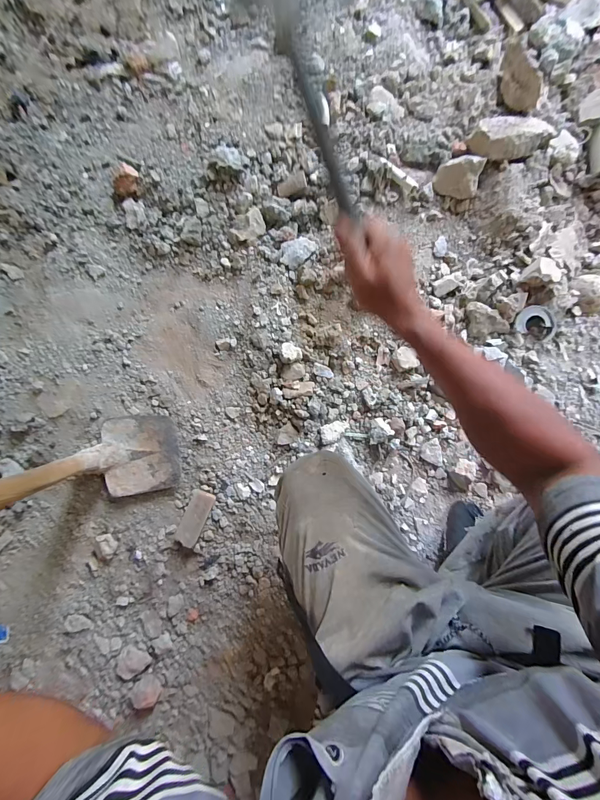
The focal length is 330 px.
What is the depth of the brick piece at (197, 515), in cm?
70.8
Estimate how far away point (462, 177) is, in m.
0.647
